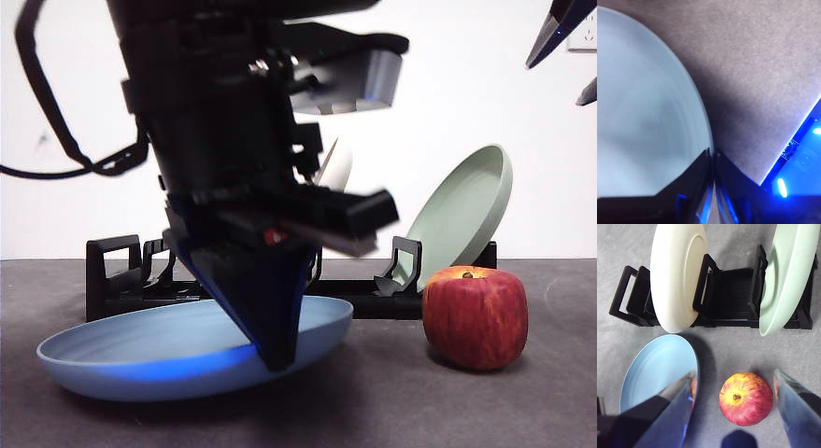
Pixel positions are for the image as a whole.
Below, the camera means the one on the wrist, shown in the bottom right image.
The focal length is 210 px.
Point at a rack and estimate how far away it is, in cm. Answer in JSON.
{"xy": [728, 299], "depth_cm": 40.8}
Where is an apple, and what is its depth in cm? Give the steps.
Pixel: (746, 399)
Endpoints: (719, 398), (773, 398)
Size in pixels = 773 - 719 = 54 px
Physical size ≈ 7.4 cm
Distance from the camera = focal length * physical size / size in pixels = 210 * 7.4 / 54 = 28.8 cm
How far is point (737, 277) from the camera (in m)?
0.410
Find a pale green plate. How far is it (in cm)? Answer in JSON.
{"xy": [788, 276], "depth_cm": 18.5}
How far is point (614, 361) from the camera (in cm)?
51.1
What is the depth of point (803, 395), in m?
0.097
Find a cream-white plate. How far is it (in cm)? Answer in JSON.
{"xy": [677, 276], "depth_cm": 26.8}
